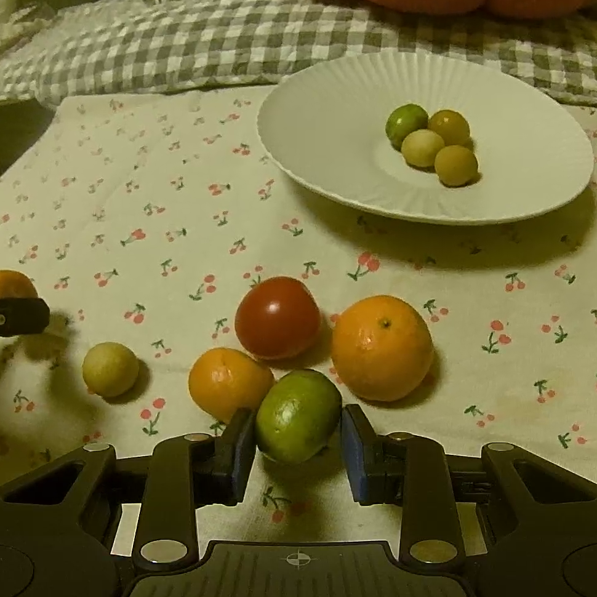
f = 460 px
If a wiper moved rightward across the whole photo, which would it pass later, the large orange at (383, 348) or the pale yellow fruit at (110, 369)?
the large orange

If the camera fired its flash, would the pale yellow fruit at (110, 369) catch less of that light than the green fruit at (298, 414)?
yes

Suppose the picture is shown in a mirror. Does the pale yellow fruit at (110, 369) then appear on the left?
no

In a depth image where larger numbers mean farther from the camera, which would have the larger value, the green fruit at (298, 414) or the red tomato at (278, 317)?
the red tomato

